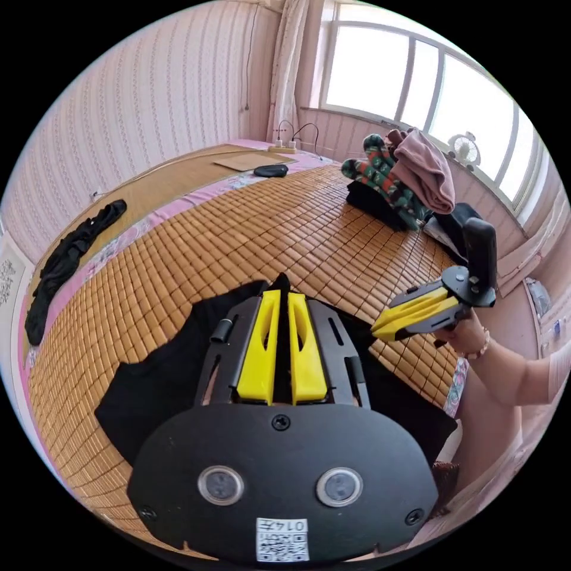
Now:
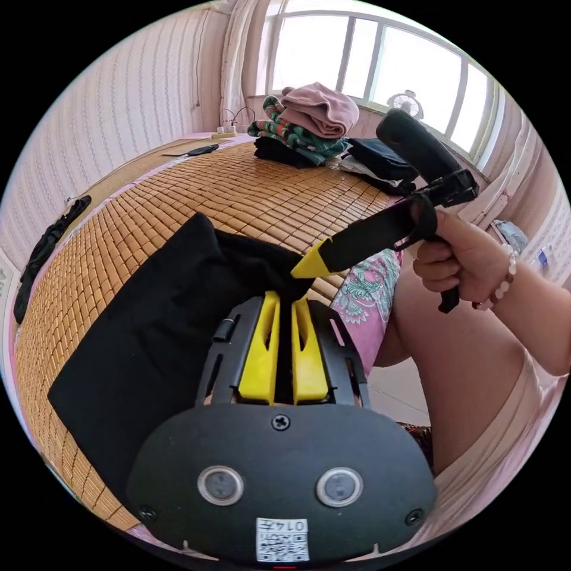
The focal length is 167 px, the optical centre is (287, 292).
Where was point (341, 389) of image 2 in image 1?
on the gripper
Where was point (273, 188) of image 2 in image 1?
[391, 270]
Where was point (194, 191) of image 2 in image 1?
[305, 256]
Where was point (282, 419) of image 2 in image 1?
on the gripper
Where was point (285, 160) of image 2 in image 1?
[381, 218]
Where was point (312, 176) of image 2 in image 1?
[411, 247]
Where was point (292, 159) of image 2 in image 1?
[390, 219]
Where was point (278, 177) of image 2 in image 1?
[385, 248]
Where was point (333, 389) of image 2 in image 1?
on the gripper
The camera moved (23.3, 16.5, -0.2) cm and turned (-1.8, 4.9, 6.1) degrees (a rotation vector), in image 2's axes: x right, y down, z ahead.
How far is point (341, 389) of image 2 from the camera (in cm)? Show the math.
Match in image 1: it moves with the camera, so can't triangulate
Estimated depth ≈ 6.0 cm
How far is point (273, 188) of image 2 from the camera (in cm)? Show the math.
Match in image 1: (391, 270)
Lens distortion: too large to triangulate
Estimated depth ≈ 35.5 cm
